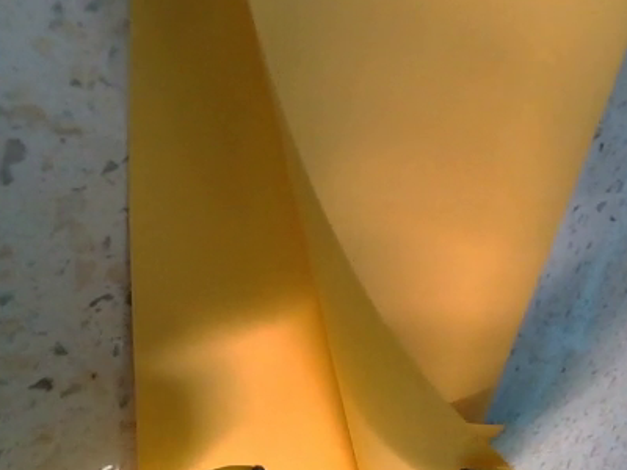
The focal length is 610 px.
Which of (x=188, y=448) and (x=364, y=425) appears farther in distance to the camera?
(x=364, y=425)

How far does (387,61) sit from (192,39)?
0.112 ft

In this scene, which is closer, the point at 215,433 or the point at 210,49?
the point at 210,49

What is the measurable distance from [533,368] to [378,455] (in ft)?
0.248

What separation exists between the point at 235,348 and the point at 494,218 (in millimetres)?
65

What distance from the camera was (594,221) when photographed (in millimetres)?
167

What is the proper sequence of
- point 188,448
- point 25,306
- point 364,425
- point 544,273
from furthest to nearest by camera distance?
point 544,273, point 364,425, point 188,448, point 25,306

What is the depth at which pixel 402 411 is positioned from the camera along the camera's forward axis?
0.401 ft

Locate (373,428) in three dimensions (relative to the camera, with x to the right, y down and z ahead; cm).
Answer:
(1.2, 3.9, 12.2)

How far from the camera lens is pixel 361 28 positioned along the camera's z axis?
9.1 centimetres

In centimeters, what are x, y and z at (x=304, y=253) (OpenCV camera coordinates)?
(-0.1, 0.3, 9.8)

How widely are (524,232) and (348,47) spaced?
0.072 m

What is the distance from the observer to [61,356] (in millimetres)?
79

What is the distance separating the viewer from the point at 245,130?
0.274ft

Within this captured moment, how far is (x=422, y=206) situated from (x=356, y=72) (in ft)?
0.103

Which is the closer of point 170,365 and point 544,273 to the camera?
point 170,365

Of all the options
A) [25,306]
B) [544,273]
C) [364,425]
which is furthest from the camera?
[544,273]

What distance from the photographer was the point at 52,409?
8.1cm

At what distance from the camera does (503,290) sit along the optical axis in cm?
14.5

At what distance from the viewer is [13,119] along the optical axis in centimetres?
6.5

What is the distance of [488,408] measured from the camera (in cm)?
16.8

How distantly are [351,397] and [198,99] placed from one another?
66mm

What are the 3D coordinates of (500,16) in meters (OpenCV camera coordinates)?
(0.033, -0.038, 0.107)
